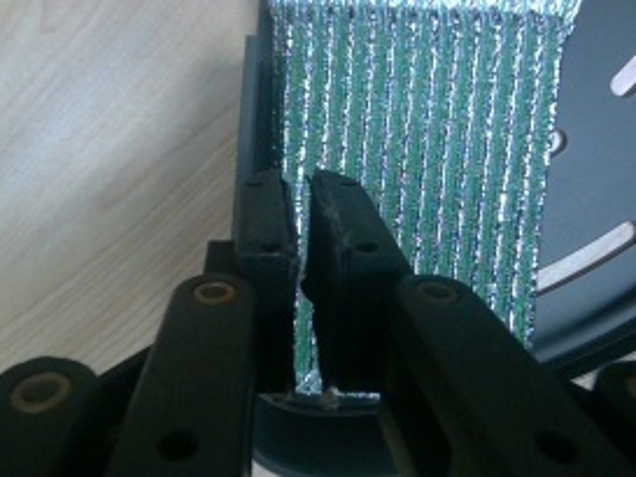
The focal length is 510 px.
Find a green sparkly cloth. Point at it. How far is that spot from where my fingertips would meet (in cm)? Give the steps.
Where the fingertips would meet: at (292, 231), depth ≈ 11.4 cm
Green sparkly cloth: at (415, 68), depth ≈ 12.8 cm
Ahead = object depth - fingertip depth = 12.8 - 11.4 = 1.4 cm
Right of the fingertips ≈ 3.3 cm
Down from the fingertips ≈ -4.0 cm
Distance = √(ahead² + right² + down²) = √(1.4² + 3.3² + (-4.0)²) = 5.4 cm
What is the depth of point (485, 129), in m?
0.129
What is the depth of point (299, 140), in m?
0.130
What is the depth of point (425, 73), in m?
0.128
